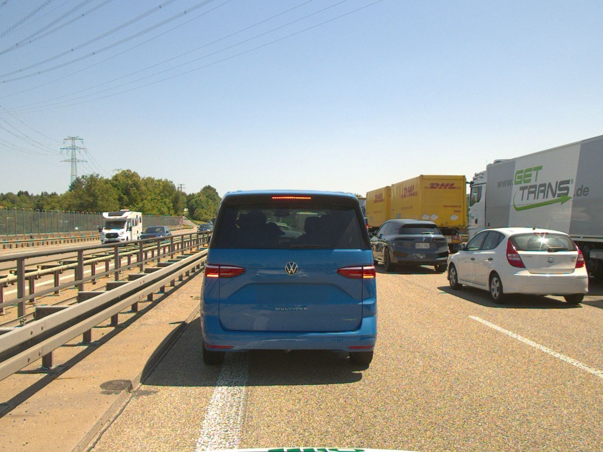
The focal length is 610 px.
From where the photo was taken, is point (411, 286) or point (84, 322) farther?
point (411, 286)

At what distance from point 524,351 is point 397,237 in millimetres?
12289

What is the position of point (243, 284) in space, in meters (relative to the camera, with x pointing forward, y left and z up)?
(6.05, 0.58, -0.55)

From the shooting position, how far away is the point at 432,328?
9.27 m

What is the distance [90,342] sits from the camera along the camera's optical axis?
24.0 feet

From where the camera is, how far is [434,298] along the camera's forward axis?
42.7 feet

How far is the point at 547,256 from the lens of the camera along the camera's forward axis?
39.5 feet

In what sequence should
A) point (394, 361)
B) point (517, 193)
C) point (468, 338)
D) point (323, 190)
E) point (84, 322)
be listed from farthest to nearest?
1. point (517, 193)
2. point (468, 338)
3. point (394, 361)
4. point (323, 190)
5. point (84, 322)

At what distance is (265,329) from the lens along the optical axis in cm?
607

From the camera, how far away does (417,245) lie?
64.5 ft

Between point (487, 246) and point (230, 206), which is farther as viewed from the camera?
point (487, 246)

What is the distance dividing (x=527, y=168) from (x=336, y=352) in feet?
46.6

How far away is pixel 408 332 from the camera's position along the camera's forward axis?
29.5 feet

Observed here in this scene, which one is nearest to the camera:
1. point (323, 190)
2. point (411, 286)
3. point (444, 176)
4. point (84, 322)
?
point (84, 322)

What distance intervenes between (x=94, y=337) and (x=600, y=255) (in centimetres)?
1290

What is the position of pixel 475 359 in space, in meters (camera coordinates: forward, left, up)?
(7.15, -2.02, -1.48)

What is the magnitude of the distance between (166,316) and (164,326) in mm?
823

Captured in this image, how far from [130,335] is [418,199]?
87.9 ft

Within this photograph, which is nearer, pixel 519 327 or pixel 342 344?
pixel 342 344

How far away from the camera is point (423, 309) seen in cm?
1137

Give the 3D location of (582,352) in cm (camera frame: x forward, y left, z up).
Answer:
(757, -343, -148)

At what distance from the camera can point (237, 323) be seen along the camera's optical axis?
6.02 meters

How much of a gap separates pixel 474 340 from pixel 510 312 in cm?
314
